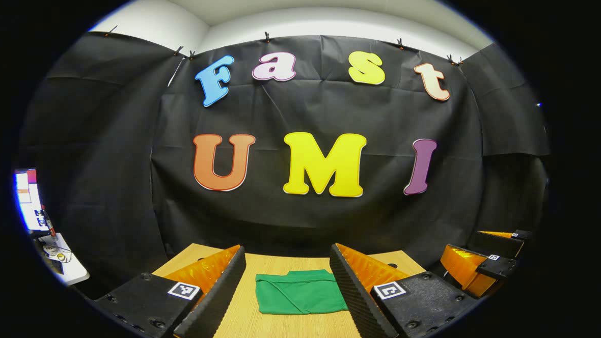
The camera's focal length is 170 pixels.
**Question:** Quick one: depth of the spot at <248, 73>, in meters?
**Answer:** Roughly 0.641m.

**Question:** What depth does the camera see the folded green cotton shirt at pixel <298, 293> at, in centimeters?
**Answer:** Roughly 37.9cm.

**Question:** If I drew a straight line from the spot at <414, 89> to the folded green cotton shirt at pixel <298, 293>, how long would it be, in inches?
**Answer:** Roughly 44.4in.

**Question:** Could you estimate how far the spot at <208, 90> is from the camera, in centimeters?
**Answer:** Roughly 65.4cm.

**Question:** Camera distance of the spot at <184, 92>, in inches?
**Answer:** Roughly 25.3in.

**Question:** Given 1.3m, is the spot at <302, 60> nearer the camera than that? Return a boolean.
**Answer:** True

